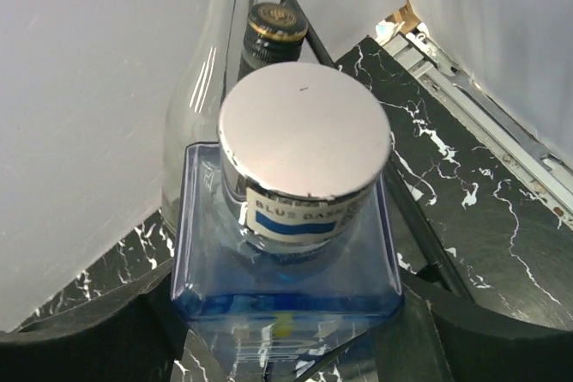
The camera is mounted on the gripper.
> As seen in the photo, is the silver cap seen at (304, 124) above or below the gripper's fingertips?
Above.
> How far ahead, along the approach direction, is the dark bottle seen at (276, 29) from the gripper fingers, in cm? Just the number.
8.8
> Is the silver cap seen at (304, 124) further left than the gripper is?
No.
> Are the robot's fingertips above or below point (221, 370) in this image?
Above.
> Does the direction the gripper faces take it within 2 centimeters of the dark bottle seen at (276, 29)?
No.
